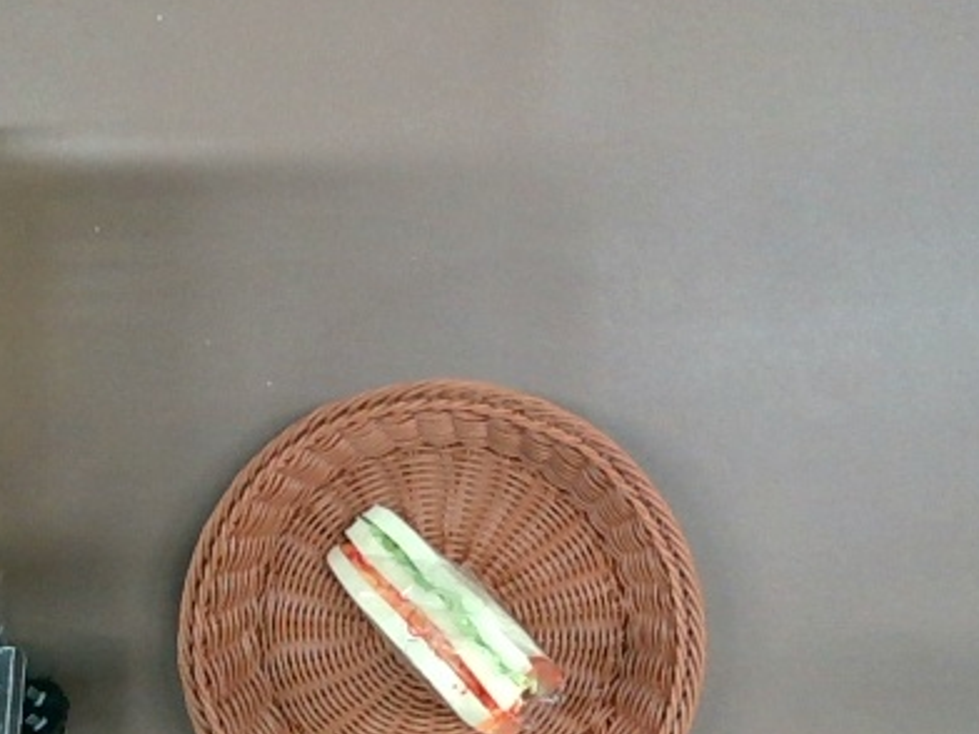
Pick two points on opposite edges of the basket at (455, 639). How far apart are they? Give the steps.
Real size ≈ 29.1 cm
Endpoints: (181, 639), (703, 639)
Size in pixels = 703 - 181 = 522 px
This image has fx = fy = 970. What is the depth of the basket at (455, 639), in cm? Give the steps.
Distance from the camera = focal length · real size / size in pixels = 970 · 29.1 / 522 = 54.1 cm
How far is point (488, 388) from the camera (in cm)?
53.0
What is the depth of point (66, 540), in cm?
59.2
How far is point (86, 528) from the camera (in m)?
0.591
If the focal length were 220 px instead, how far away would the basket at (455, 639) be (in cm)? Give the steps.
Distance from the camera = focal length · real size / size in pixels = 220 · 29.1 / 522 = 12.3 cm
